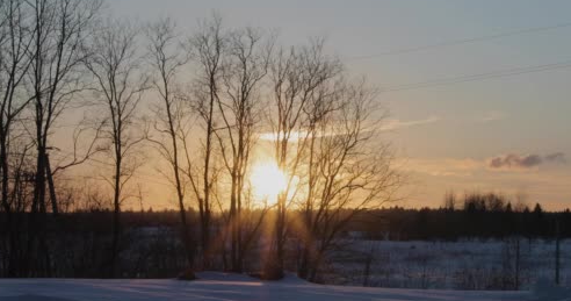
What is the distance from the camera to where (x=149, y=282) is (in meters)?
10.8

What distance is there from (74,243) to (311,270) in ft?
34.6

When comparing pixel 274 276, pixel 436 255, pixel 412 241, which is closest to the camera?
pixel 274 276

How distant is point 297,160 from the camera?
30.2 metres

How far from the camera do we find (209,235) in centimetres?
3034

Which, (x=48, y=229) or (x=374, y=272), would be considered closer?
(x=48, y=229)

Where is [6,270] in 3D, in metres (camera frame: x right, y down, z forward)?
(-10.77, 4.62, 27.00)

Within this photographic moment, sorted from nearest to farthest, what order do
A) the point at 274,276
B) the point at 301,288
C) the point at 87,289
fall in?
the point at 87,289 < the point at 301,288 < the point at 274,276

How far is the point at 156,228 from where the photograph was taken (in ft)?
132

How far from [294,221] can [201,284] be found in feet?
64.4

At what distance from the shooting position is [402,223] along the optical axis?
68690 millimetres

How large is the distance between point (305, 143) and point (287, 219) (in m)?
3.39

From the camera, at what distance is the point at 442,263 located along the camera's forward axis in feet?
149

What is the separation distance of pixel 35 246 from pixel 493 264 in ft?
80.7

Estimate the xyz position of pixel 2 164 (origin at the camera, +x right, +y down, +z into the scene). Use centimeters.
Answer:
(-1040, 51, 2578)

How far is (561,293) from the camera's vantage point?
7988mm

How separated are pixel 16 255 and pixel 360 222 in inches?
570

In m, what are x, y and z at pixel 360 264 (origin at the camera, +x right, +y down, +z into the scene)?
(4.14, 6.29, 38.38)

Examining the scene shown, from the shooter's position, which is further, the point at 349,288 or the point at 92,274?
the point at 92,274

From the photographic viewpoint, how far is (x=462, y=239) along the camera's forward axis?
259 ft

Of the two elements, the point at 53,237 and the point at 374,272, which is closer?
the point at 53,237

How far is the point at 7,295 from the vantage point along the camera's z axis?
264 inches

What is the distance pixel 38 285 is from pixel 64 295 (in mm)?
1605
